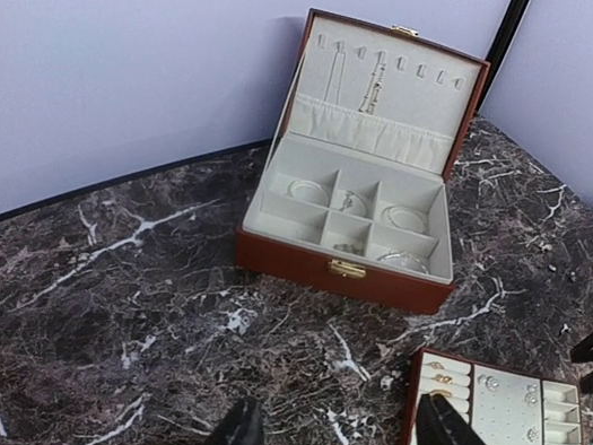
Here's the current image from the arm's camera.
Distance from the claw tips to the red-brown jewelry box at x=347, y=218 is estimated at 0.365 m.
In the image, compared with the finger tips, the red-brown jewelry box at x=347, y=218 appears higher.
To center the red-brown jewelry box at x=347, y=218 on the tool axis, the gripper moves 0.014 m right and 0.107 m down.
